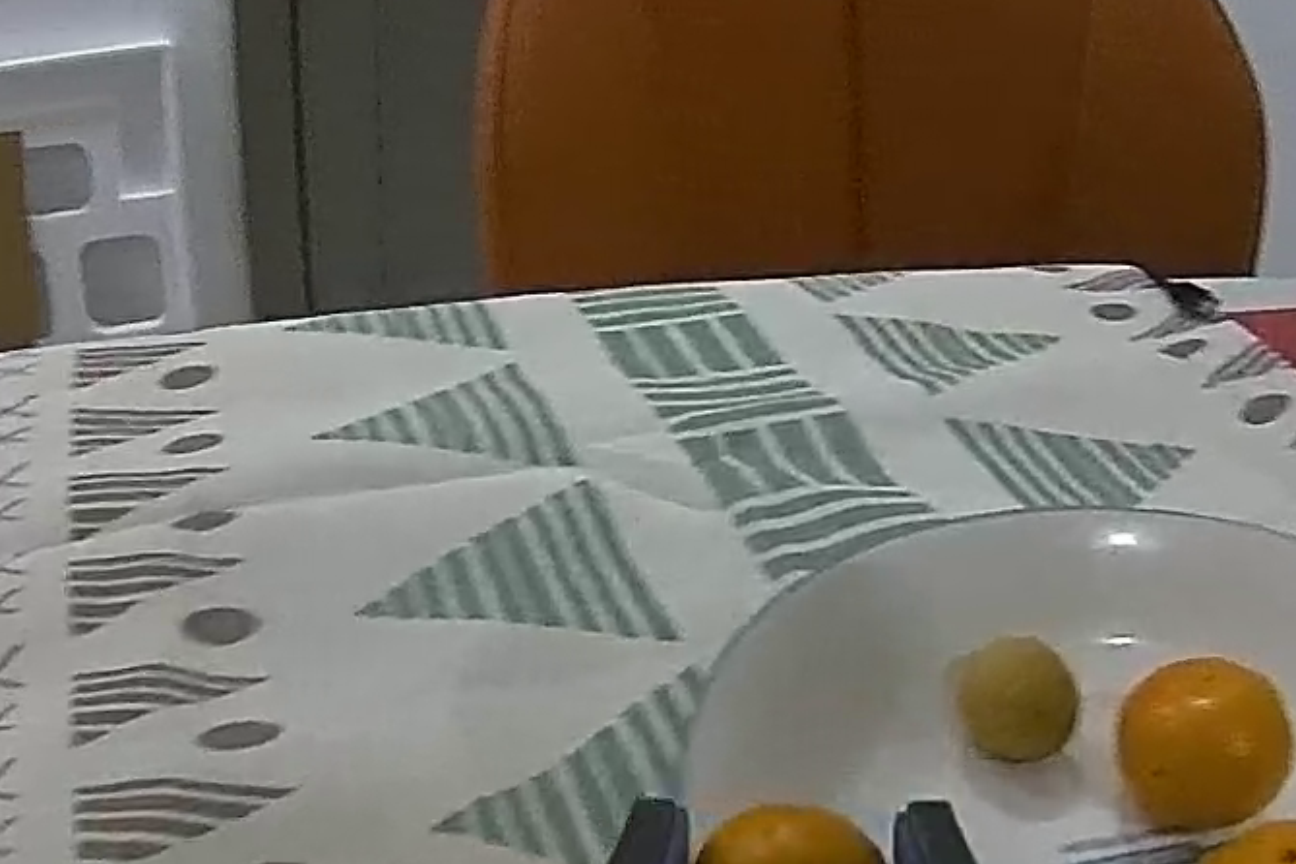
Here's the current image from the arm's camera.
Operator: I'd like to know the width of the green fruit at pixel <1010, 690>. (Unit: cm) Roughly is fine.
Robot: The green fruit at pixel <1010, 690> is roughly 3 cm across.
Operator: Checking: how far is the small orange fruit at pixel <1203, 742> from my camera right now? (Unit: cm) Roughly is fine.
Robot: The range from the camera to the small orange fruit at pixel <1203, 742> is 28 cm.
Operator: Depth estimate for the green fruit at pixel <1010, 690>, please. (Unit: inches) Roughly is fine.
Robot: The green fruit at pixel <1010, 690> lies at roughly 12 in from the camera.
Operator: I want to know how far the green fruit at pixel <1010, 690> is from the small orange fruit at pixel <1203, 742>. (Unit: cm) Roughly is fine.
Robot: In the real scene, the green fruit at pixel <1010, 690> and the small orange fruit at pixel <1203, 742> are separated by 4 cm, point to point.
